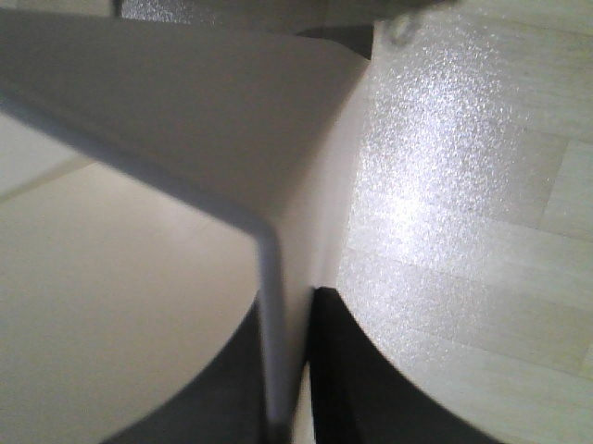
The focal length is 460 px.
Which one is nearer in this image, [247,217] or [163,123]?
[163,123]

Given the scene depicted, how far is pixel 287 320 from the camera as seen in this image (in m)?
0.087

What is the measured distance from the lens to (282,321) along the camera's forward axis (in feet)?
0.280

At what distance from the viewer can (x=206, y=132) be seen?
0.100m

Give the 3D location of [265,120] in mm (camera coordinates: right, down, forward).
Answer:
(-8, -20, 110)

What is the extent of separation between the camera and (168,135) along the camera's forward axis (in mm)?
65

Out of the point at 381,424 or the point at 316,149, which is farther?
the point at 316,149

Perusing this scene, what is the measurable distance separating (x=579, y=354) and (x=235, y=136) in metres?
0.733

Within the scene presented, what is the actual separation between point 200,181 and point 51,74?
4.8 cm

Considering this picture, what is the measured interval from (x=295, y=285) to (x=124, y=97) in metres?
0.049

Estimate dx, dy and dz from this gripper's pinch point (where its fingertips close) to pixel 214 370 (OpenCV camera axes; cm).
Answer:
(-1.4, -0.2, -4.1)

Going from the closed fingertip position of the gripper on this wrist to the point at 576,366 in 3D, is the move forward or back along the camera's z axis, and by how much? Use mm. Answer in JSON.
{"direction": "forward", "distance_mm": 549}

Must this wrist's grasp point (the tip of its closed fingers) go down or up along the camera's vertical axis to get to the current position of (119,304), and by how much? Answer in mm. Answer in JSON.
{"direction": "down", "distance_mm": 84}

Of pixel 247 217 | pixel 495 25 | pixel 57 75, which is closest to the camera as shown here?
pixel 57 75

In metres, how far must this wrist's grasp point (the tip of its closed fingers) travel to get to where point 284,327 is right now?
0.036

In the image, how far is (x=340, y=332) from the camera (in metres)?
0.091

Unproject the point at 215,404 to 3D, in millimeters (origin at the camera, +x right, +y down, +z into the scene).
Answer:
(-12, 29, 68)

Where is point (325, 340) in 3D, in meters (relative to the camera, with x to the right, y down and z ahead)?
(0.005, 0.026, 0.089)

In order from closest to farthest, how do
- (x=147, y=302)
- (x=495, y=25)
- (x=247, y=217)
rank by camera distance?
(x=247, y=217) < (x=147, y=302) < (x=495, y=25)

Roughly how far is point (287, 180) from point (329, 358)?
0.042 metres

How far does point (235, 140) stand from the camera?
11.5 centimetres

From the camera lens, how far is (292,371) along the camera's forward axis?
0.080 metres

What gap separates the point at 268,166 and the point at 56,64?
54 mm

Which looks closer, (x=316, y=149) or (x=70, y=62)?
(x=70, y=62)

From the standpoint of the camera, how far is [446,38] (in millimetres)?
621

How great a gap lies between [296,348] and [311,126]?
5.6cm

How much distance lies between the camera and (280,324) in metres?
0.085
